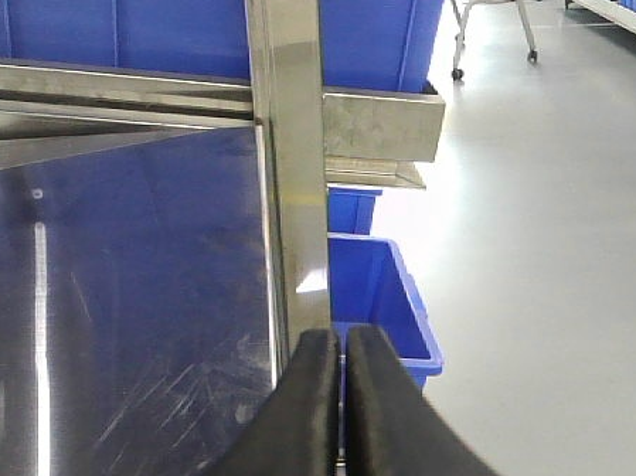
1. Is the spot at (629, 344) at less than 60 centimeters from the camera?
Nope
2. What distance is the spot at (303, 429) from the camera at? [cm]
8.5 centimeters
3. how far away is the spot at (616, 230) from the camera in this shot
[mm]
1951 millimeters
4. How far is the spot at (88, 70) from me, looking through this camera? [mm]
676 millimeters
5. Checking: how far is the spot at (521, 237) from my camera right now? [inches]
76.2 inches
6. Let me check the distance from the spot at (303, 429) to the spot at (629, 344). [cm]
163.0 centimeters
